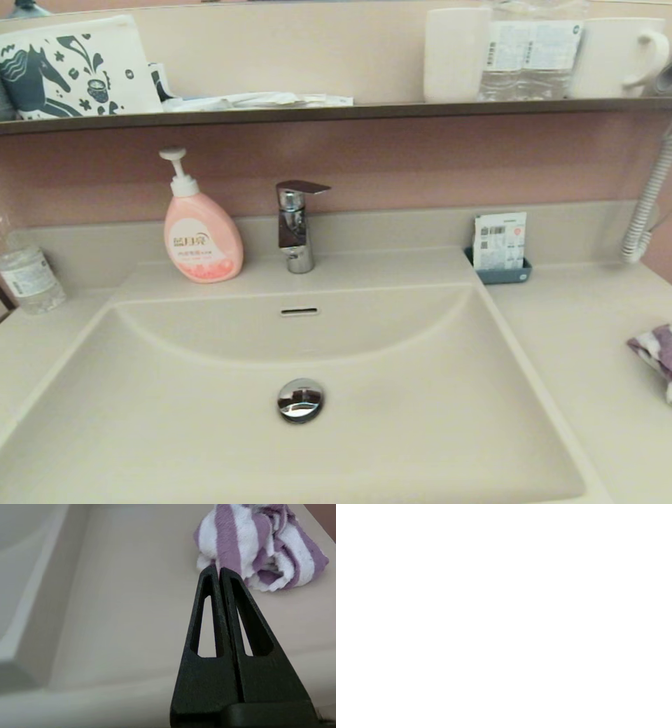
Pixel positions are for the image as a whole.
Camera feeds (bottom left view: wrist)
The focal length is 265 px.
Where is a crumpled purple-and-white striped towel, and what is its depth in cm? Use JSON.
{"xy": [258, 535], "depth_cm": 27.9}
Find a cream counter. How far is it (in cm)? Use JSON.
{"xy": [142, 572], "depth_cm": 33.4}
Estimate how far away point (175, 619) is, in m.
0.286
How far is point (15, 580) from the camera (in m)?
0.386
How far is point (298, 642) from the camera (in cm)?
26.4
